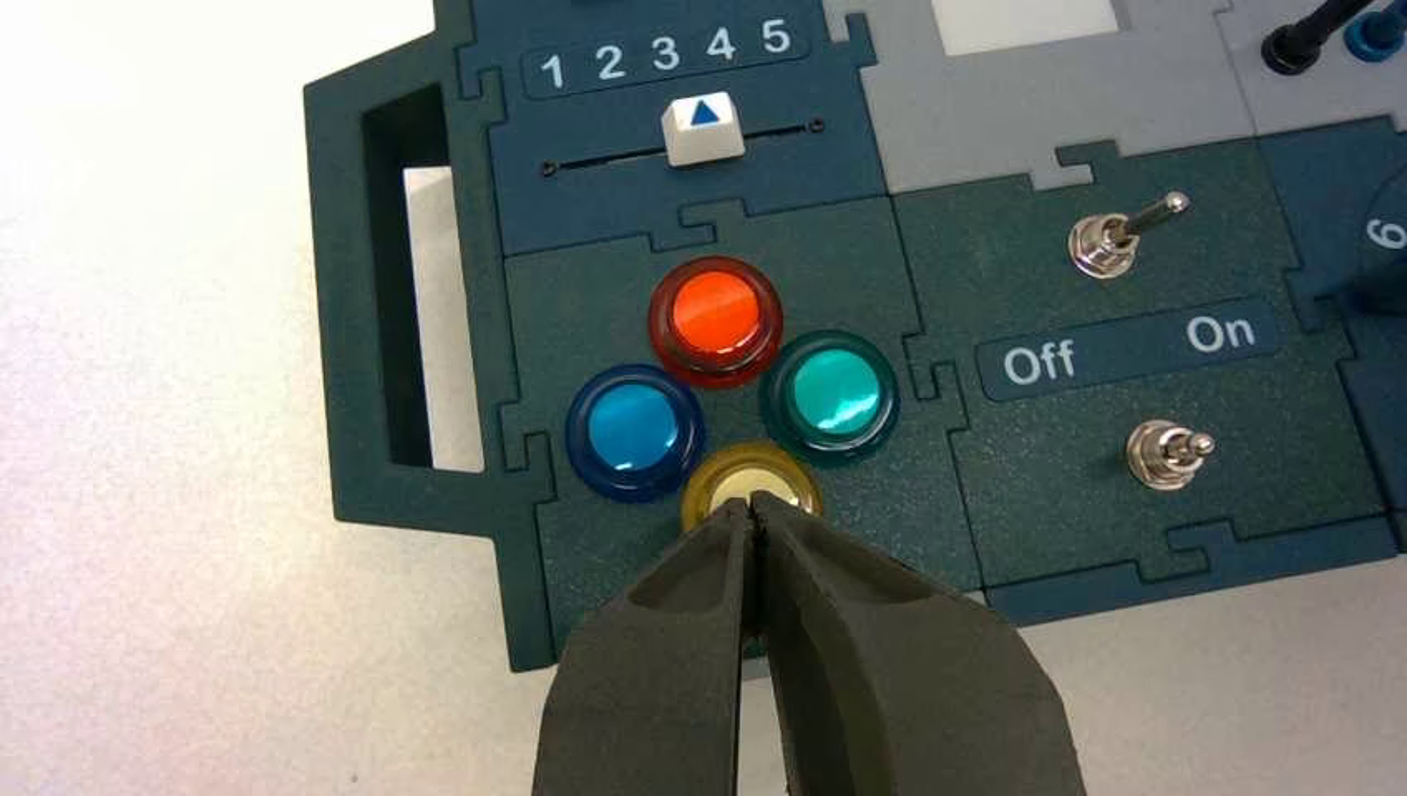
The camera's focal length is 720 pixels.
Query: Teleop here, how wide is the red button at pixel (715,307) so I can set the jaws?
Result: Approx. 3.1 centimetres
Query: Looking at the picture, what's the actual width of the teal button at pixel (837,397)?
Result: Approx. 2.0 centimetres
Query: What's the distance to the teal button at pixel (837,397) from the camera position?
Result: Approx. 16.4 centimetres
